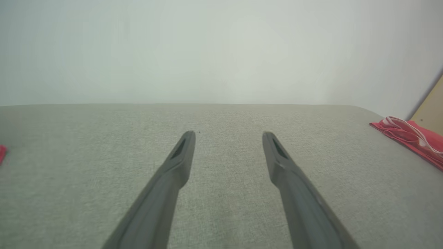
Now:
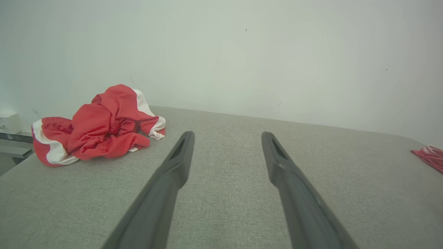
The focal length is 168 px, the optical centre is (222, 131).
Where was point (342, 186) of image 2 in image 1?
hidden
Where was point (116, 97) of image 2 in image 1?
out of view
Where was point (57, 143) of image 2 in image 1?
out of view
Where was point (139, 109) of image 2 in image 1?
out of view
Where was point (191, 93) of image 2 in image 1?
[89, 78]
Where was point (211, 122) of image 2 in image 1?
[100, 126]
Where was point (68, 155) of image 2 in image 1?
out of view
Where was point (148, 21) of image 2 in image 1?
out of view
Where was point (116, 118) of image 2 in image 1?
out of view
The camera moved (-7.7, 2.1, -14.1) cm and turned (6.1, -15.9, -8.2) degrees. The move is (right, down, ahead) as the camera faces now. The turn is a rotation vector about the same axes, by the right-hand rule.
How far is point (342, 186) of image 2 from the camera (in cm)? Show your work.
Match in image 1: hidden, so can't triangulate
Depth by eye ≈ 27.3 cm
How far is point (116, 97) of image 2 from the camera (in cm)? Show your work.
Match in image 1: out of view, so can't triangulate
Depth by eye ≈ 33.2 cm
